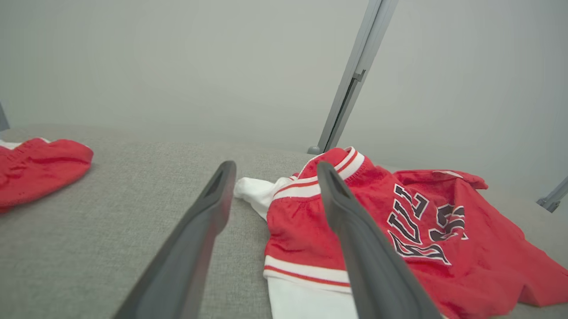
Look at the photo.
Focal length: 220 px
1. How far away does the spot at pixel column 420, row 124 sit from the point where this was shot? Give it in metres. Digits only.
0.71
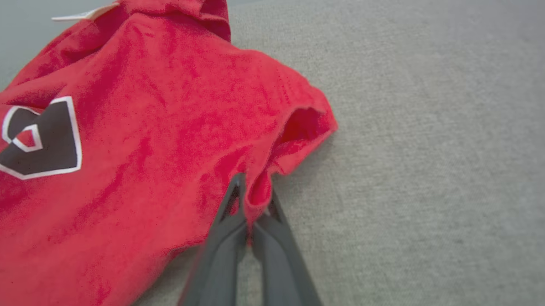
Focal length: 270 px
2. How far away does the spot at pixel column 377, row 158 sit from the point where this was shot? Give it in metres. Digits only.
0.14
